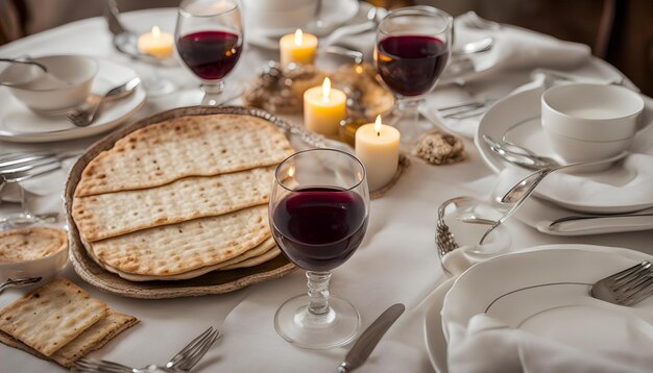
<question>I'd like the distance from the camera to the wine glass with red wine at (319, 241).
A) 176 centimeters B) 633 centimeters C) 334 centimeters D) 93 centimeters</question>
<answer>D)</answer>
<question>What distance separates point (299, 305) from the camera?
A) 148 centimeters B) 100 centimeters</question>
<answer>B)</answer>
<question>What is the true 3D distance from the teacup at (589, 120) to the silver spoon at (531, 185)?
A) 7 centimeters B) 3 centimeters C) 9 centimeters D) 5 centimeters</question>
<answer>C)</answer>
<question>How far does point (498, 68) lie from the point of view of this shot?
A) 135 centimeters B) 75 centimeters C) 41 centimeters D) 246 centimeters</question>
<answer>A)</answer>
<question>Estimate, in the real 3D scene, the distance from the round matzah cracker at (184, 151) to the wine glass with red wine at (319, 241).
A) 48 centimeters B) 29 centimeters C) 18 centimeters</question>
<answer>B)</answer>
